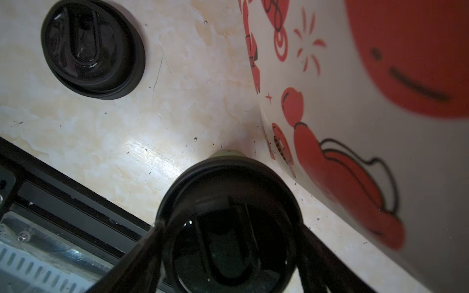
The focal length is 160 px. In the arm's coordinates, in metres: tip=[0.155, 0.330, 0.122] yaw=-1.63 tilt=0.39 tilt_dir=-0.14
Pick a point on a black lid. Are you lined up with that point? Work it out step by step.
Black lid: at (91, 41)
Spot straight below the gripper: (222, 173)
Offset right in the image ≈ -0.124 m
Offset up in the image ≈ 0.132 m
Image right, in the arm's axes = (cos(yaw), sin(yaw)) = (cos(-1.63), sin(-1.63)) = (-0.059, -0.998)
Image up, in the arm's axes = (-sin(yaw), cos(yaw)) = (0.998, -0.059)
Move = offset right · image right + offset up · image up = -0.124 · (-0.059, -0.998) + 0.132 · (0.998, -0.059) = (0.139, 0.116) m
Target = tip + move = (0.155, 0.330) + (0.139, 0.116) = (0.294, 0.446) m
Length of the move = √(0.139² + 0.116²) = 0.181 m
Lined up (within 0.02 m)? 0.181 ≥ 0.02, so no
